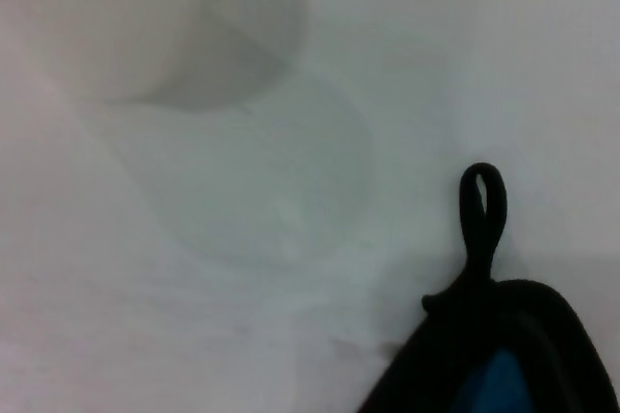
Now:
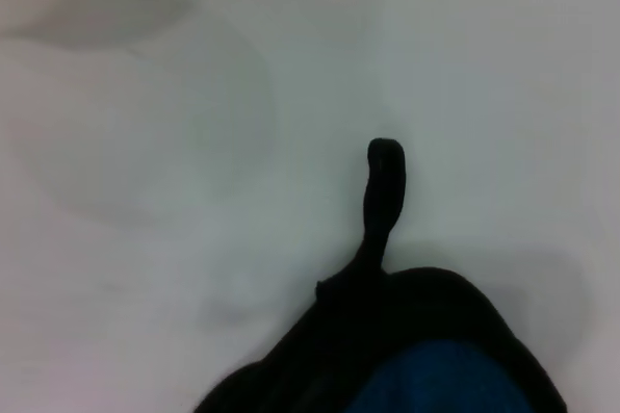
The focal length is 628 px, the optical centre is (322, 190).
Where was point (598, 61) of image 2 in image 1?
out of view
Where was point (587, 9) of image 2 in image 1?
out of view
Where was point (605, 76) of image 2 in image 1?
out of view
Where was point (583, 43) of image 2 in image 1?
out of view
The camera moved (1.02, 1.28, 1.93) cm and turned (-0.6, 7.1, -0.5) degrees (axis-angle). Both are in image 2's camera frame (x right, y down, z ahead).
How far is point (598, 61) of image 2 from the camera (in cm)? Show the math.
Same point in image 1: out of view, so can't triangulate
Estimated depth ≈ 22.8 cm
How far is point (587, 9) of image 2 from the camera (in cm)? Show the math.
Same point in image 1: out of view, so can't triangulate
Estimated depth ≈ 23.1 cm
